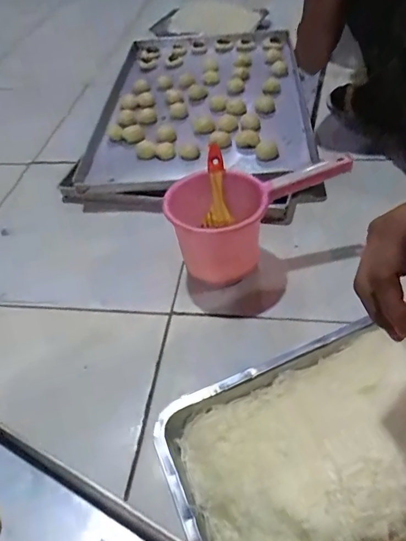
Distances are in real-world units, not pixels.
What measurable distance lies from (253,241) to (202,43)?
829mm

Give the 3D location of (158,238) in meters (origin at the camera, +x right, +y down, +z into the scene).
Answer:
(-0.077, -0.055, 0.737)

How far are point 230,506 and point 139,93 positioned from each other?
932 mm

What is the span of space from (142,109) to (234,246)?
1.862ft

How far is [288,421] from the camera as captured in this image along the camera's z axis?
0.445 m

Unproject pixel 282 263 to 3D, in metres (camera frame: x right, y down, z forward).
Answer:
(0.120, -0.010, 0.653)

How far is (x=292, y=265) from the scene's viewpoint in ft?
2.126

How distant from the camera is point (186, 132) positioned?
89.4 cm

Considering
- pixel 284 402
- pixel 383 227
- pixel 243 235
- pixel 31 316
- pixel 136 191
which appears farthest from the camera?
pixel 136 191

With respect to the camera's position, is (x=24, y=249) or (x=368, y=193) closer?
(x=24, y=249)

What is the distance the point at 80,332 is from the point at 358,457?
409 millimetres

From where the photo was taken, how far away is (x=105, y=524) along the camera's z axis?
376mm

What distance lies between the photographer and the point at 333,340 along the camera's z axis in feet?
1.698

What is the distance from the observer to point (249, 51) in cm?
110.9

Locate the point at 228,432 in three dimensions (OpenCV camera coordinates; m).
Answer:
(0.026, 0.170, 0.454)

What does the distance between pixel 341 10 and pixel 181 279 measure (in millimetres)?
574

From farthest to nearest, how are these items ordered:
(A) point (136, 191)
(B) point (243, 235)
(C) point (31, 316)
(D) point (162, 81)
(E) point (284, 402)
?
(D) point (162, 81)
(A) point (136, 191)
(C) point (31, 316)
(B) point (243, 235)
(E) point (284, 402)

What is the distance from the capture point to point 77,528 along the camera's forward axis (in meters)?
0.373

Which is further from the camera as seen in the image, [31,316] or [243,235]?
[31,316]

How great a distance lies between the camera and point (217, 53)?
1125mm

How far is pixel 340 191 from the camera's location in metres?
0.880

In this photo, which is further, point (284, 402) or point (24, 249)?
point (24, 249)
